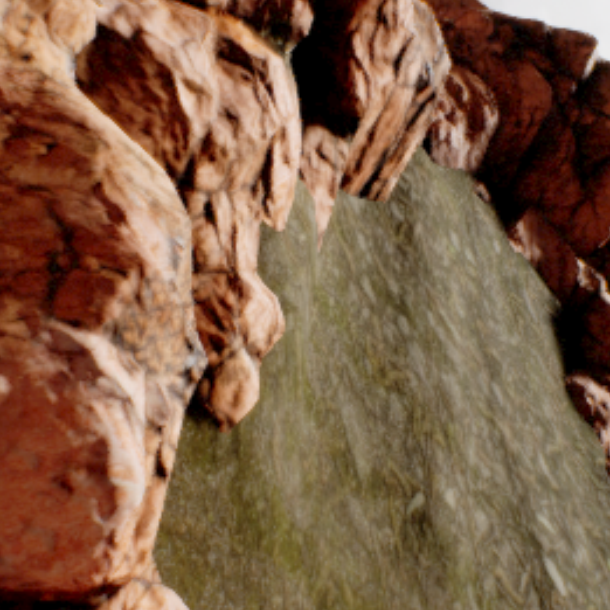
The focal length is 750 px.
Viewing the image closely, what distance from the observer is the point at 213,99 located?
50.2ft

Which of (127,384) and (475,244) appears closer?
(127,384)

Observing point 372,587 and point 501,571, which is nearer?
point 372,587

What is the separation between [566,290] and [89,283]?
127 feet

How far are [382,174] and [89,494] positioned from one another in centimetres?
1956

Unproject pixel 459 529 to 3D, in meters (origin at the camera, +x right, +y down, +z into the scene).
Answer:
(4.61, 6.61, 21.85)

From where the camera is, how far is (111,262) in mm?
9114

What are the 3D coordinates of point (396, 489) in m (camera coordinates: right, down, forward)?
(2.54, 5.03, 20.28)

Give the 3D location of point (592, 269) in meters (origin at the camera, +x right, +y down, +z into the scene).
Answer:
(17.52, -2.12, 44.44)

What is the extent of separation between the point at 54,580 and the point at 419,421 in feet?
52.8

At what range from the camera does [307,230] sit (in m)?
19.6

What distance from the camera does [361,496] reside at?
61.7 feet

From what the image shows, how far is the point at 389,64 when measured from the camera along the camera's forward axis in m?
22.4

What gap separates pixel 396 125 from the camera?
24086 millimetres

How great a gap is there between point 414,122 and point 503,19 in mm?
23074

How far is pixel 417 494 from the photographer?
20964mm

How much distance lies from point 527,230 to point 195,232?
97.9 feet

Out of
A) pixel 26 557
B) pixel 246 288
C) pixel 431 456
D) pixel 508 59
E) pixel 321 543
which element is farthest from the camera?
pixel 508 59

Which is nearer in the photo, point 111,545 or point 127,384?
point 111,545

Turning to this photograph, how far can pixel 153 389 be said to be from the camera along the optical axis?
932cm

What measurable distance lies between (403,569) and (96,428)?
43.1ft

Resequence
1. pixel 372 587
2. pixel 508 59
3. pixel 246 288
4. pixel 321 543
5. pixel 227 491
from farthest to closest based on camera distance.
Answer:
pixel 508 59 → pixel 372 587 → pixel 321 543 → pixel 246 288 → pixel 227 491

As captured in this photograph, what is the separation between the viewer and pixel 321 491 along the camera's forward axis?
17.2 meters
